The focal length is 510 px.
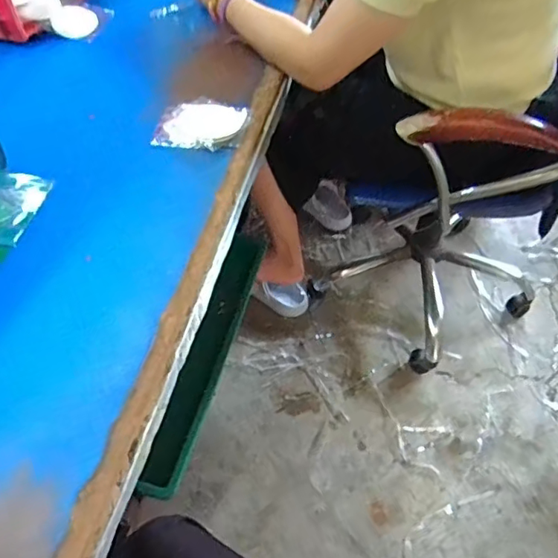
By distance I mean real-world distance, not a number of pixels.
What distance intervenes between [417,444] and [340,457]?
0.598ft

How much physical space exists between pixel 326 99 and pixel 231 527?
89.4 centimetres

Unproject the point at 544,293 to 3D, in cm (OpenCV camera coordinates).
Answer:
(76.1, 4.2, 147.0)

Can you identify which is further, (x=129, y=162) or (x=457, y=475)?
(x=457, y=475)

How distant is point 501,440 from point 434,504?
0.741 feet

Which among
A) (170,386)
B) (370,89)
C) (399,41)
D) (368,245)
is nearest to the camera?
(170,386)

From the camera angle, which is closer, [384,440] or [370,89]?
[370,89]

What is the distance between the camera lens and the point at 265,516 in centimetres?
108.9

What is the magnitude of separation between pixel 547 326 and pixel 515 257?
0.937ft

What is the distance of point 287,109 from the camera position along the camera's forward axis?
1011 mm

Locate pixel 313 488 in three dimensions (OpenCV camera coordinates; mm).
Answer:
(76, 459, 1123)

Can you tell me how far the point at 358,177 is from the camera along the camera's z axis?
3.420 feet

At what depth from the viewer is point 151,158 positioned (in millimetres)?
691

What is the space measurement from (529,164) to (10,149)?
830mm

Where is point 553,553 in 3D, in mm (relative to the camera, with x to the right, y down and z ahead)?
(552, 552, 1030)

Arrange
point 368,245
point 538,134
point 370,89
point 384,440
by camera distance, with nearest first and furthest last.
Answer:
point 538,134 < point 370,89 < point 384,440 < point 368,245

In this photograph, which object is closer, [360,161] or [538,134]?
[538,134]

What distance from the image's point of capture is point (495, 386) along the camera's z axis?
1.260 meters

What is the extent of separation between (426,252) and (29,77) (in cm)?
99.1

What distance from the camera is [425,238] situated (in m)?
1.362

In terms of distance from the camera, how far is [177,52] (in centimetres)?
84.9

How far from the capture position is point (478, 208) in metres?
1.054

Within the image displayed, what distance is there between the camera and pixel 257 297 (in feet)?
4.563
